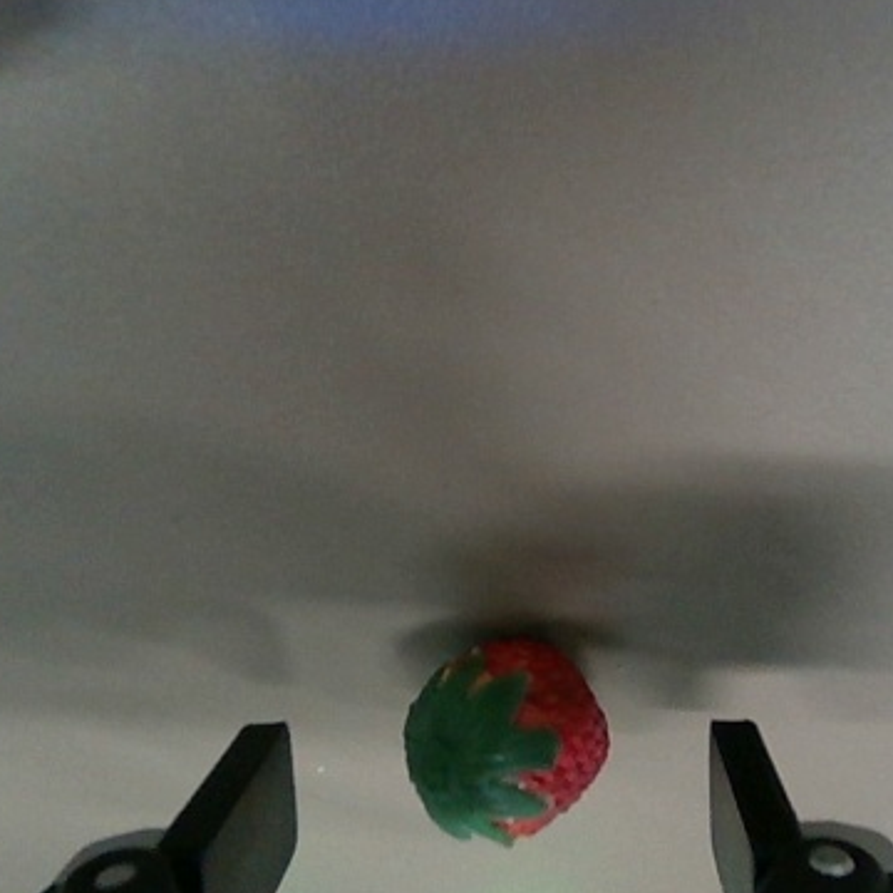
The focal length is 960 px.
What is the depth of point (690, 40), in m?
0.099
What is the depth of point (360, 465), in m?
0.144
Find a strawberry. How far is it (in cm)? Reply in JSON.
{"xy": [504, 740], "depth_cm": 15.0}
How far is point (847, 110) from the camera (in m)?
0.103
